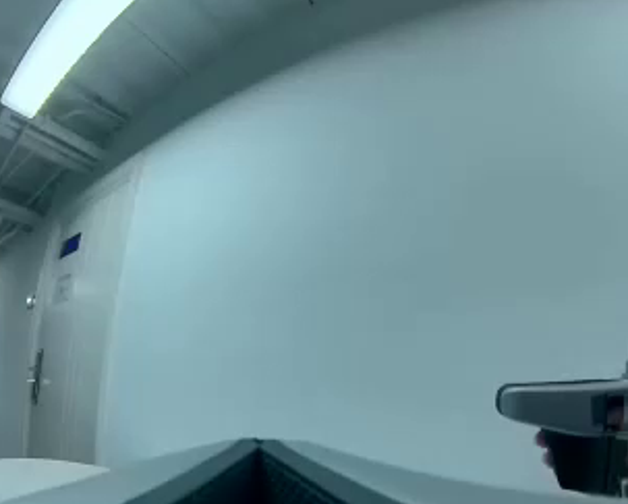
Farther one, the surface at (x=3, y=446) or the surface at (x=98, y=320)?
Answer: surface at (x=3, y=446)
If I'm looking through this camera, how far away is the surface at (x=168, y=405), in m?
Answer: 0.819
Distance of the surface at (x=459, y=438) from camera < 1 m? (yes/no)
Answer: yes
quick check: the surface at (x=108, y=285) or the surface at (x=32, y=310) closer to cam?
Answer: surface at (x=108, y=285)
What's the camera's distance to the surface at (x=255, y=222), in m?
Answer: 0.898
Tell me the distance between the surface at (x=108, y=285) and the surface at (x=459, y=438). In m, please.
Answer: 1.349
